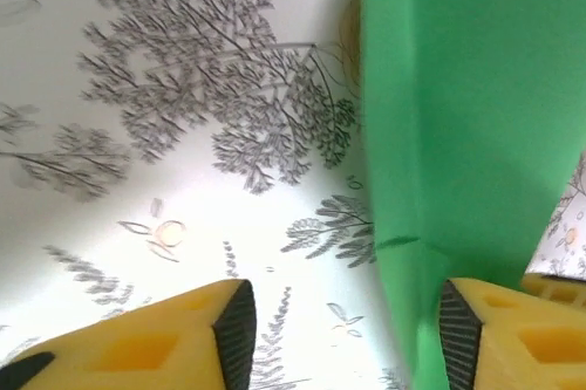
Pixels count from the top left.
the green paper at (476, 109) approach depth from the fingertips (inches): 2.6
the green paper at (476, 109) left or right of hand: right
